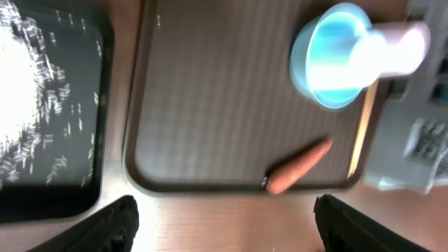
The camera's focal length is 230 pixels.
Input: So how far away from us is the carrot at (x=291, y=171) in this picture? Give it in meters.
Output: 0.321 m
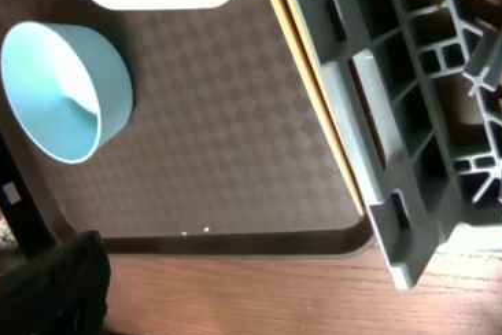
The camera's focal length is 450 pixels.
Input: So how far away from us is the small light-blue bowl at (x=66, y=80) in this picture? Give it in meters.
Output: 0.409 m
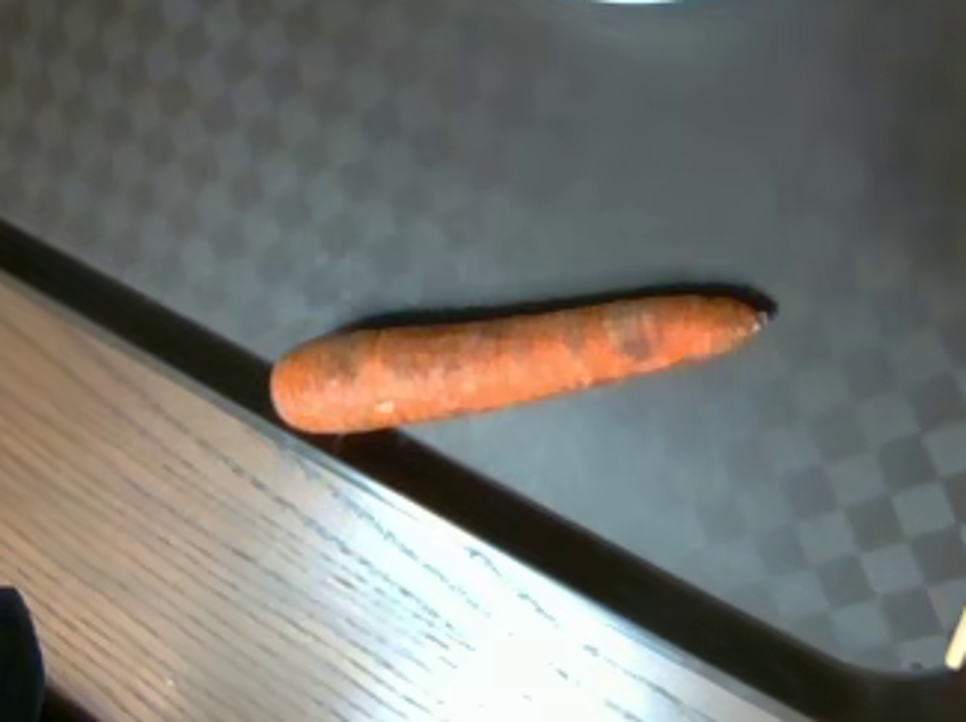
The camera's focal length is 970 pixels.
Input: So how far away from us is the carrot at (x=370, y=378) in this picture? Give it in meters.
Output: 0.258 m
